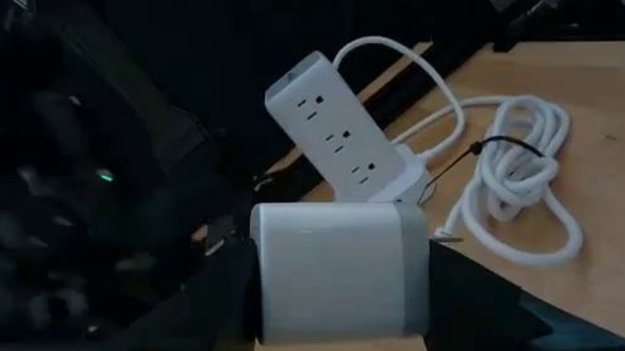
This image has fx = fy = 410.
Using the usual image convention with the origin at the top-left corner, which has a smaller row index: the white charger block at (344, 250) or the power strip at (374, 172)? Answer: the power strip
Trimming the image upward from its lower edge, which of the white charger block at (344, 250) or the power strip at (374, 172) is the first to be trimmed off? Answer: the white charger block
